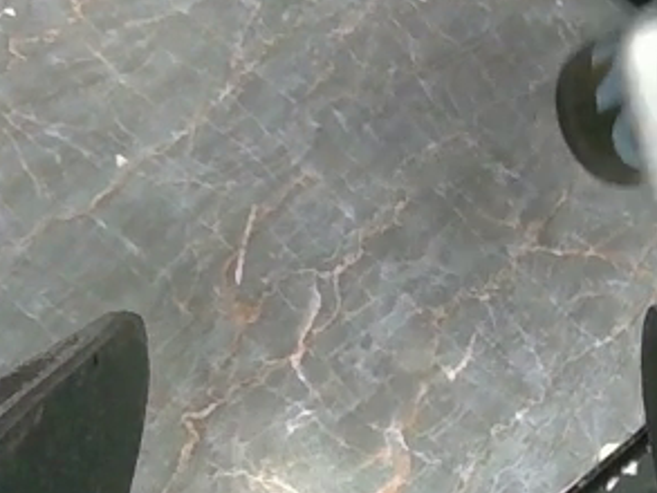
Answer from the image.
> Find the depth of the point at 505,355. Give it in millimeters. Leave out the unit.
421
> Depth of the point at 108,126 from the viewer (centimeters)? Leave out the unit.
39.3
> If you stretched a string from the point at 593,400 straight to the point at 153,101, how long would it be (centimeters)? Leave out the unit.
23.0
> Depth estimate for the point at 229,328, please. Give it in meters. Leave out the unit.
0.385
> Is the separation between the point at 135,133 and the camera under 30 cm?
no
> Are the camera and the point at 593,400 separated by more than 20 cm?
yes
